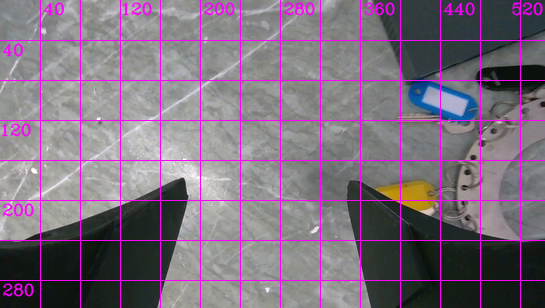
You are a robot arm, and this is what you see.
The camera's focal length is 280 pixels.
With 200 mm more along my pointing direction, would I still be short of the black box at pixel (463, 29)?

no

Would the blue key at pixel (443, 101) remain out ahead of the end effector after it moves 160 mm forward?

no

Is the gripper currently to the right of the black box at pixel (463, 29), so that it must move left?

no

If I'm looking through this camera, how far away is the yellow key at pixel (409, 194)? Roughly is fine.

210 mm

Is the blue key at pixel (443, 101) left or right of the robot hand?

right

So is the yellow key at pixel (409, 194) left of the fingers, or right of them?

right

